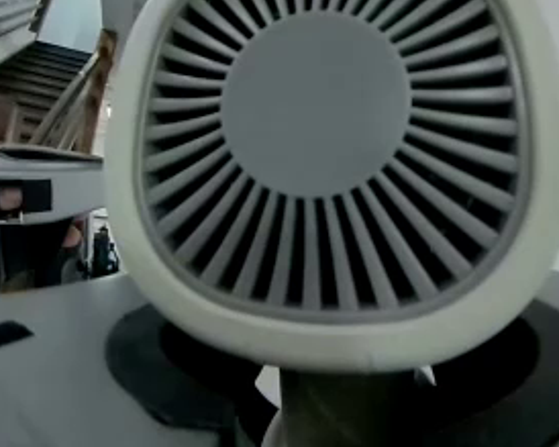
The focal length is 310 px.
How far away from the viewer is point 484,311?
5.2 centimetres

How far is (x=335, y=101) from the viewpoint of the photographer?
0.200 ft

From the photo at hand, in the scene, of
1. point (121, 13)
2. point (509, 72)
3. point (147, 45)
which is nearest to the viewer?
point (509, 72)

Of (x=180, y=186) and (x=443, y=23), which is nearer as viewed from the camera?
(x=443, y=23)

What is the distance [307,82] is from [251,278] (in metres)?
0.04

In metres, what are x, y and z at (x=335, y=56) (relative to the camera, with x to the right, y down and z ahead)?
(0.011, -0.035, 0.059)

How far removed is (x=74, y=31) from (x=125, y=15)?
2.48 m

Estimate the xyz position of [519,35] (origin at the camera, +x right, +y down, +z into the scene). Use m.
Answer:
(0.049, -0.035, 0.042)

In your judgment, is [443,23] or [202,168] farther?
[202,168]

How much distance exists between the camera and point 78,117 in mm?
2243

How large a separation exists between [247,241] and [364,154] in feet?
0.10

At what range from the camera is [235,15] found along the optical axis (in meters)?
0.06

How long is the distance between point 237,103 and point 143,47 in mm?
29

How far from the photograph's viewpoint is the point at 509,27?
4.3 cm

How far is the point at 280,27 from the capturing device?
60 millimetres

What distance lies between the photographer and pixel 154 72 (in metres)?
0.07

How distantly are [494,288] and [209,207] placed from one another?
0.202 ft

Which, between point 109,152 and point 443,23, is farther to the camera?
point 109,152

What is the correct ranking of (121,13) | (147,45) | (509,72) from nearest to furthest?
(509,72) < (147,45) < (121,13)

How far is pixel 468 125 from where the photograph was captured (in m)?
0.05

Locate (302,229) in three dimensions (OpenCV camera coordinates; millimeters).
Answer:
(5, 1, 68)

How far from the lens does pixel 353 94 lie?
0.06m
